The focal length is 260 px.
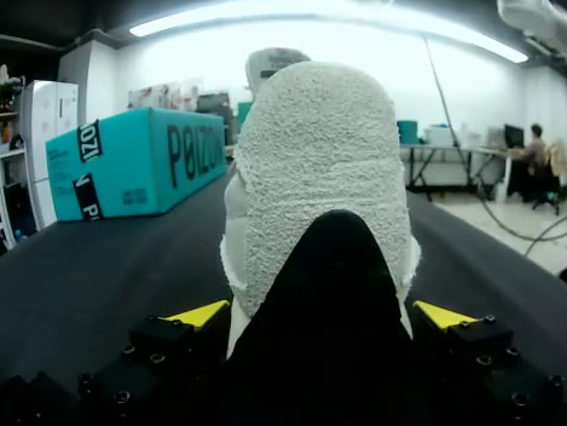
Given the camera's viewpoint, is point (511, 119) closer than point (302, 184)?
No

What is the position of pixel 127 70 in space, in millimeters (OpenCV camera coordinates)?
(-2414, -2050, 2843)

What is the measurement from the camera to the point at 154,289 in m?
0.167

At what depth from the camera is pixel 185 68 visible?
2.846 meters

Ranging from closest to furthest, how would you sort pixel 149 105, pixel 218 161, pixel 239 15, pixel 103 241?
pixel 103 241 < pixel 218 161 < pixel 239 15 < pixel 149 105

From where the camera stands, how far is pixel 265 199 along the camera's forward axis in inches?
3.64

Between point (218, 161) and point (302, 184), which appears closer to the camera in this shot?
point (302, 184)

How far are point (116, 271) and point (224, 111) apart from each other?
2684mm

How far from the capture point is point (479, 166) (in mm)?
2930

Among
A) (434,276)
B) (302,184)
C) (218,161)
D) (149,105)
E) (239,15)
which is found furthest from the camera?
(149,105)

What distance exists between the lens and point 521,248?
145.7 cm

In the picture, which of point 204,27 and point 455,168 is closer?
point 204,27

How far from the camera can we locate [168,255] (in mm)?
223

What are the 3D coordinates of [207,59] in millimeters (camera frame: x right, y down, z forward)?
(-1069, -1969, 2814)

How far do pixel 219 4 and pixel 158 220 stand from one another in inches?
119.59

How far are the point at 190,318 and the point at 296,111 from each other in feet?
0.289

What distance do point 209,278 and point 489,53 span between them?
4.775 meters

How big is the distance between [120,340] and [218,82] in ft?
11.009

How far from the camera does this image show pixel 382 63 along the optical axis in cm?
274.4

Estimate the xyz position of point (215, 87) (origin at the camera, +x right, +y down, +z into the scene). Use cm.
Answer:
(-91.0, -157.1, 290.7)

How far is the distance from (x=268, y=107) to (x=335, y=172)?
3.8 centimetres

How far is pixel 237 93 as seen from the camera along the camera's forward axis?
2926 millimetres

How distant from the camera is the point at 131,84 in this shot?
289.6 cm
